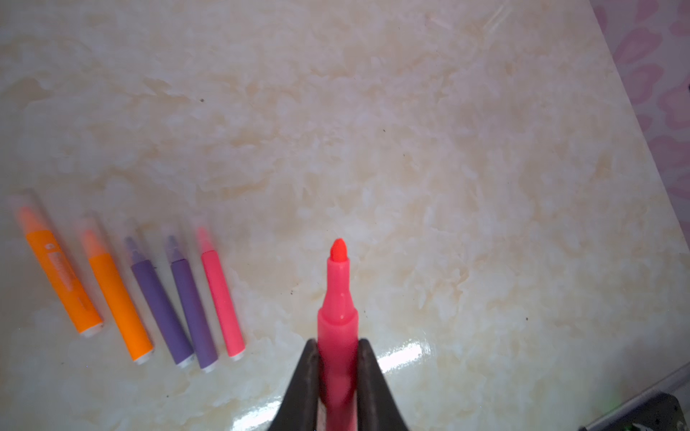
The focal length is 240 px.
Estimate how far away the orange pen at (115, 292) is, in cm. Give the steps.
Physical span: about 13.7 cm
Edge pixels: (82, 218), (145, 360)
Span in the image = sqrt((145 - 82)^2 + (360 - 218)^2) = 155 px
Distance from the camera = focal length * physical span / span in the image = 240 * 13.7 / 155 = 21.2 cm
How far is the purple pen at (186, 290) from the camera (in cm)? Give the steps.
Physical span: about 13.5 cm
Edge pixels: (167, 225), (211, 370)
Span in the image = sqrt((211 - 167)^2 + (370 - 225)^2) = 152 px
Distance from the camera = focal length * physical span / span in the image = 240 * 13.5 / 152 = 21.3 cm
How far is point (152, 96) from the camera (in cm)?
25.9
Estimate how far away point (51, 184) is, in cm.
22.6
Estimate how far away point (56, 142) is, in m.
0.234
